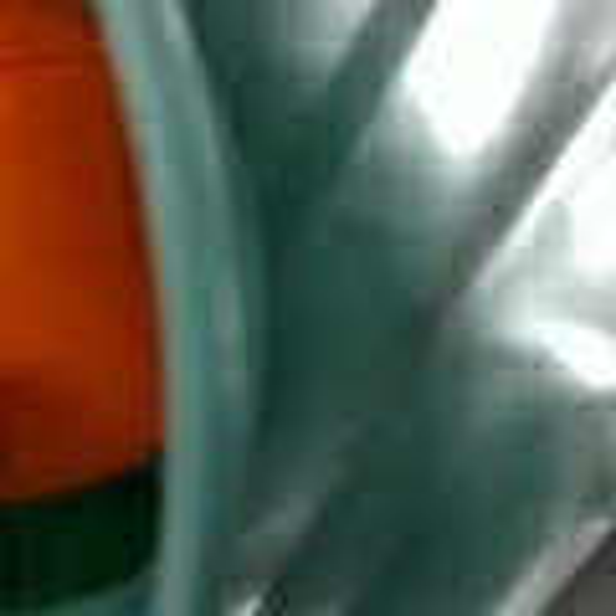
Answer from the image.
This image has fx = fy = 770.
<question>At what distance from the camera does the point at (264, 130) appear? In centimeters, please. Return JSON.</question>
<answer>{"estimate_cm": 8.7}</answer>
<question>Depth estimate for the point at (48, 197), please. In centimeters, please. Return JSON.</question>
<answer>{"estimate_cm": 6.3}</answer>
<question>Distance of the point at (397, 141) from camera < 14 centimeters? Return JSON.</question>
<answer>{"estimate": true}</answer>
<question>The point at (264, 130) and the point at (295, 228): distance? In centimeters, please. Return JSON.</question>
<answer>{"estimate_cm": 1.1}</answer>
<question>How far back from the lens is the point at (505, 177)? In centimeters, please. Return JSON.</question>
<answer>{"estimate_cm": 8.5}</answer>
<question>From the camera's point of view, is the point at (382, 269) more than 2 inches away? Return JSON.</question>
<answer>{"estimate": true}</answer>
